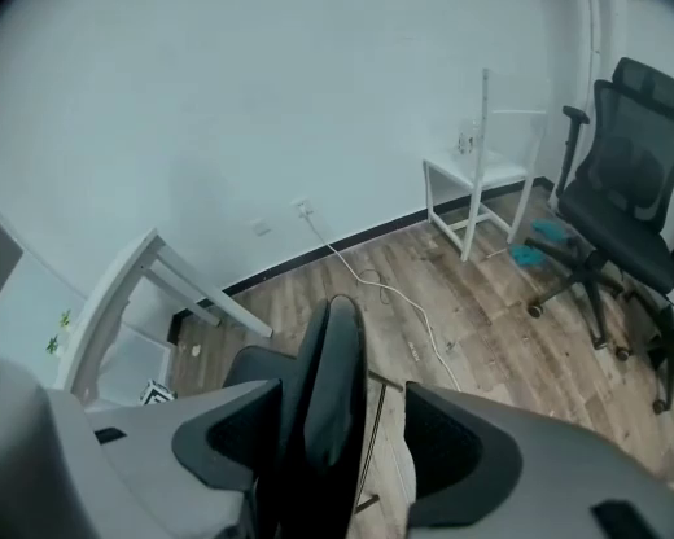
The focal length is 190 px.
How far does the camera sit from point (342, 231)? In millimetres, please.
1185 mm.
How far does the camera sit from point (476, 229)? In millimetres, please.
1044 mm.
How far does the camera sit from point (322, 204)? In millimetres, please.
1036 mm.
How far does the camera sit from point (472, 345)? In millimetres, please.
673 mm.
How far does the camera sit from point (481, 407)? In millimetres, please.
57 mm.
